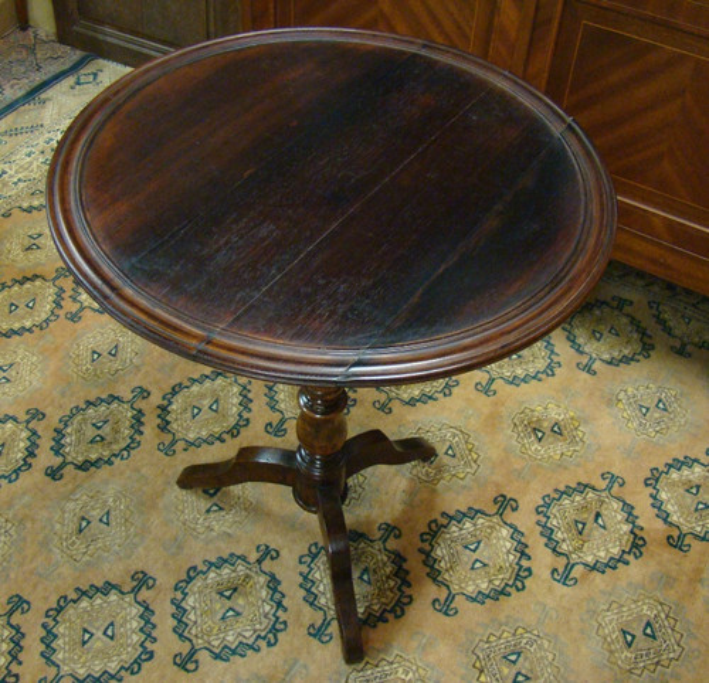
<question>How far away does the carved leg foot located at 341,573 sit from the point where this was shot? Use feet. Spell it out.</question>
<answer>six feet</answer>
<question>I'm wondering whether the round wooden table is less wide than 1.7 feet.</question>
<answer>no</answer>
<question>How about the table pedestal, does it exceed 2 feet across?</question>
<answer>no</answer>
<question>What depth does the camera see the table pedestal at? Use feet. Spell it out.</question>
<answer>seven feet</answer>
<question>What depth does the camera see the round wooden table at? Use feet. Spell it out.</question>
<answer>six feet</answer>
